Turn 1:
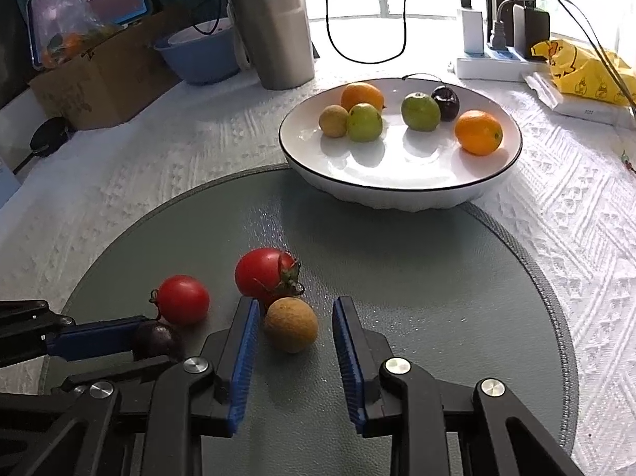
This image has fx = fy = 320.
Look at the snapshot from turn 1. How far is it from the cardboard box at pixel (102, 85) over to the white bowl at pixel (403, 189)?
0.428 m

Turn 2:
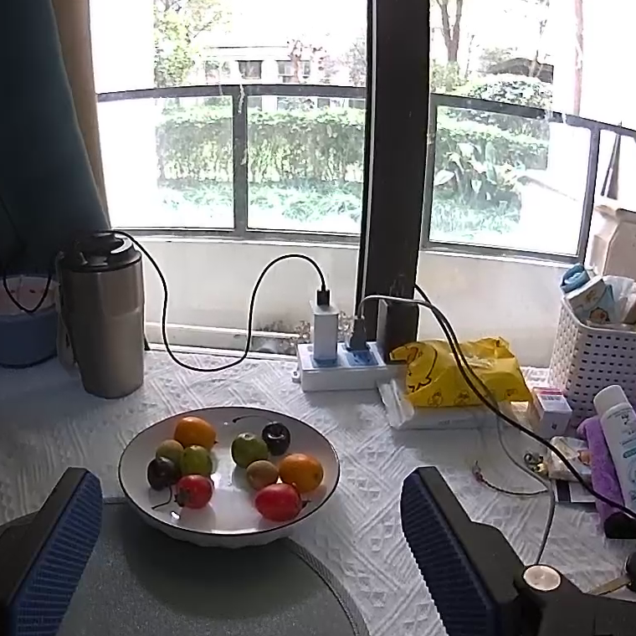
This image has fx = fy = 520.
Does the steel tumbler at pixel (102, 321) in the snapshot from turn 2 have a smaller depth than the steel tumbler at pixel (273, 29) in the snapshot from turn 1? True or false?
False

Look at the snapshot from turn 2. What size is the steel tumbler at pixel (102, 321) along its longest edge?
0.180 m

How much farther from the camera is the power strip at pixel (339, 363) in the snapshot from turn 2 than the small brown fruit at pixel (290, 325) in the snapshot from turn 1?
0.442 m

